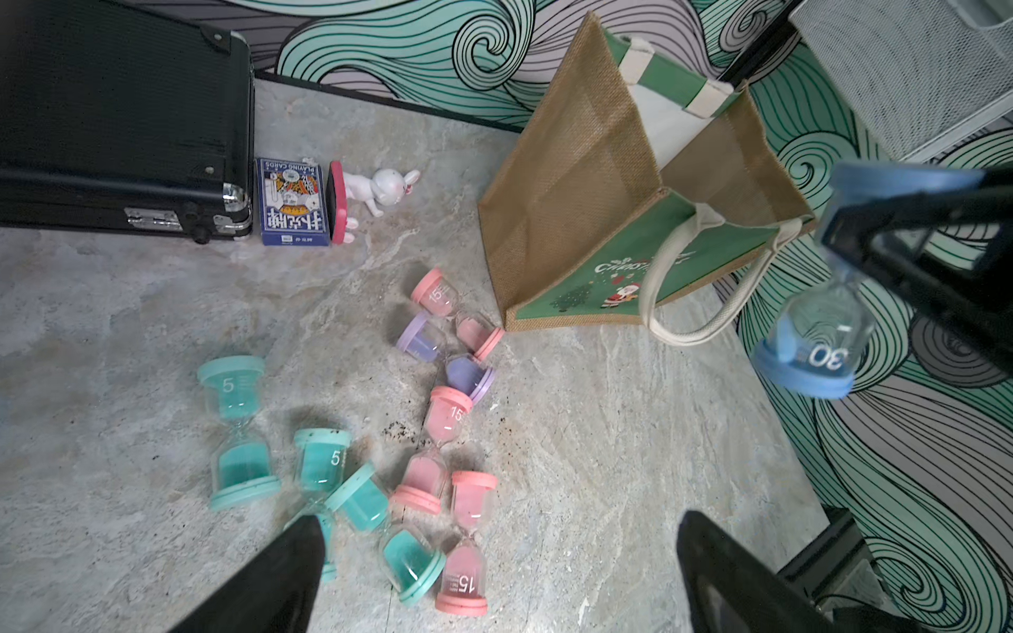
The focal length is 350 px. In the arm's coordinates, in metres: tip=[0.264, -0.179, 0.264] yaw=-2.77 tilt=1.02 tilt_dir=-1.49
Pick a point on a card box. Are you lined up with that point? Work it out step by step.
Card box: pixel (294, 199)
Where the gripper would land if it went straight down: (377, 524)
Offset right in the image: about -0.124 m
Offset up in the image: about 0.278 m
Image right, in the arm's axes = (cos(yaw), sin(yaw)) = (cos(-2.77), sin(-2.77)) = (-0.932, -0.363)
Image up, in the arm's axes = (-sin(yaw), cos(yaw)) = (0.363, -0.932)
Move = offset right * image right + offset up * image up = -0.124 * (-0.932, -0.363) + 0.278 * (0.363, -0.932) = (0.216, -0.214) m
New position = tip + move = (0.264, -0.179) + (0.216, -0.214) = (0.480, -0.393) m
Length of the move = sqrt(0.216^2 + (-0.214)^2) = 0.304 m
Lined up (within 0.02 m)? 0.304 >= 0.02, so no
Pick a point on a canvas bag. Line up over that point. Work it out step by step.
Canvas bag: pixel (576, 180)
Where the gripper would land if it went straight down: (377, 524)
Offset right in the image: about 0.117 m
Offset up in the image: about 0.262 m
Image right, in the arm's axes = (cos(yaw), sin(yaw)) = (cos(-2.77), sin(-2.77)) = (-0.932, -0.363)
Image up, in the arm's axes = (-sin(yaw), cos(yaw)) = (0.363, -0.932)
Move = offset right * image right + offset up * image up = 0.117 * (-0.932, -0.363) + 0.262 * (0.363, -0.932) = (-0.014, -0.287) m
New position = tip + move = (0.264, -0.179) + (-0.014, -0.287) = (0.250, -0.466) m
Length of the move = sqrt((-0.014)^2 + (-0.287)^2) = 0.287 m
Already lined up (within 0.02 m)? 0.287 >= 0.02, so no
